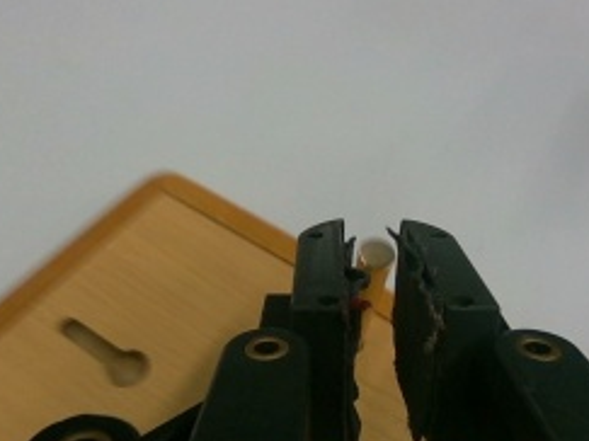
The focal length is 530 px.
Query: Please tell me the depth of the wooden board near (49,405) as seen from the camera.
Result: 14.4 centimetres
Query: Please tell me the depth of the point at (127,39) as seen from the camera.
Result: 26.2 centimetres
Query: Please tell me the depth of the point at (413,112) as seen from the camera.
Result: 23.5 centimetres
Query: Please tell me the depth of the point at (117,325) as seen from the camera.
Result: 15.8 centimetres
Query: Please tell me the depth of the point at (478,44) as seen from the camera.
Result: 27.1 centimetres
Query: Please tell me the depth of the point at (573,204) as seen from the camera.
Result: 20.3 centimetres
